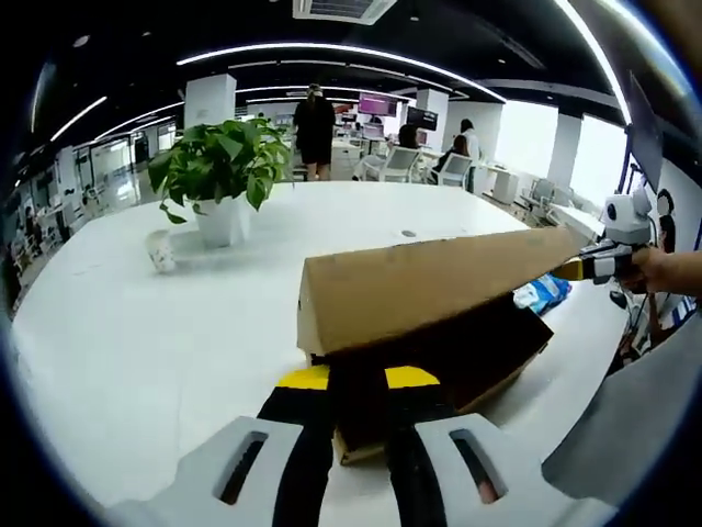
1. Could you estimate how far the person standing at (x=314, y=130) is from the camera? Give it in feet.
7.8 feet.
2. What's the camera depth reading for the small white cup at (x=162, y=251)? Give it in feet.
1.2 feet.
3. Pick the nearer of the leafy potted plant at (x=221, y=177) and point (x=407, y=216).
The leafy potted plant at (x=221, y=177).
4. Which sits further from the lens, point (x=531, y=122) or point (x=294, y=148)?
Point (x=531, y=122).
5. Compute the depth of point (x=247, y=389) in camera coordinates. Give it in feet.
0.8 feet.
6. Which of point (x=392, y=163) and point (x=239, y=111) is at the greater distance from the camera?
Point (x=239, y=111).
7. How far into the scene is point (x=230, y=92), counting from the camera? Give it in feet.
12.1 feet.
